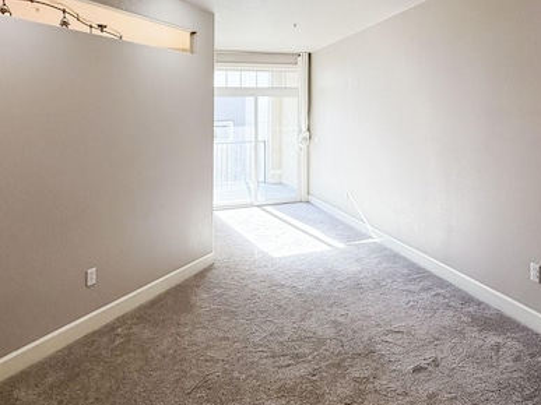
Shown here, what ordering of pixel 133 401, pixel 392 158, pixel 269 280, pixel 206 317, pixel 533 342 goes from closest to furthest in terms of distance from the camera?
pixel 133 401 → pixel 533 342 → pixel 206 317 → pixel 269 280 → pixel 392 158

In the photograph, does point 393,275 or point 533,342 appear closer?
point 533,342

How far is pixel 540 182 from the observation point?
302 cm

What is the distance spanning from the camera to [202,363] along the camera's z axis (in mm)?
2805

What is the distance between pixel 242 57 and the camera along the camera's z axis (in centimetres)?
721

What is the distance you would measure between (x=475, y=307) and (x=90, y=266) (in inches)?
111

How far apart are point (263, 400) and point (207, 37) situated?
129 inches

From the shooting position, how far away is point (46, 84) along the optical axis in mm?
2907

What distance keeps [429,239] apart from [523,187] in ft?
4.33

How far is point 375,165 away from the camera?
17.9 feet

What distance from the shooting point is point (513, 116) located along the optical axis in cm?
323

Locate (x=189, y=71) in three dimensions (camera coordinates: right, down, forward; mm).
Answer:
(-684, -1116, 4135)

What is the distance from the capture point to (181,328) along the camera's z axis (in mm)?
3289

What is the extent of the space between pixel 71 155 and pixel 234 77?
463cm

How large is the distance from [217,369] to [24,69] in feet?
6.61

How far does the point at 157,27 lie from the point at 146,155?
1.10 m

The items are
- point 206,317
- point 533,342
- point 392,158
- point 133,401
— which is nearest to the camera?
point 133,401

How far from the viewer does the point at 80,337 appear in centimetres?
321

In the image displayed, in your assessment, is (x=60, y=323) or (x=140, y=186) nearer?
(x=60, y=323)

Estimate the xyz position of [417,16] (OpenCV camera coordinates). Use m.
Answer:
(1.36, -1.72, 4.32)

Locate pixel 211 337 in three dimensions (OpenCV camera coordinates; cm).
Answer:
(-38, 89, 315)

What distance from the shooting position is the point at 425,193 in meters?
4.42

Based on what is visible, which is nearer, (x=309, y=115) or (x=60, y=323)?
(x=60, y=323)
